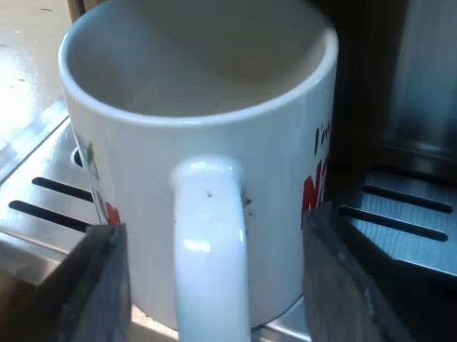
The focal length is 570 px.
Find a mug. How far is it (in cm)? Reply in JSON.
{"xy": [267, 156], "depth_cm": 15.0}
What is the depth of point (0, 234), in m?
0.240
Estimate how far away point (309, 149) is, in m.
0.161
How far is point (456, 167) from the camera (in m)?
0.251
